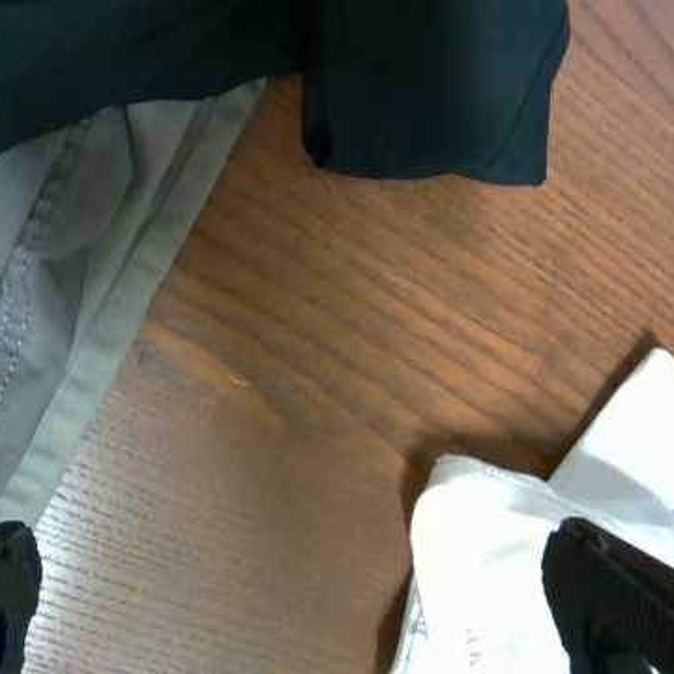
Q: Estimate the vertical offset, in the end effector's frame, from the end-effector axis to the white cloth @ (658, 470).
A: Down: 3.9 in.
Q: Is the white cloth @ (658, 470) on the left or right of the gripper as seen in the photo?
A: Right.
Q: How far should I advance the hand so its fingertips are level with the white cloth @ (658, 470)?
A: 5.7 in.
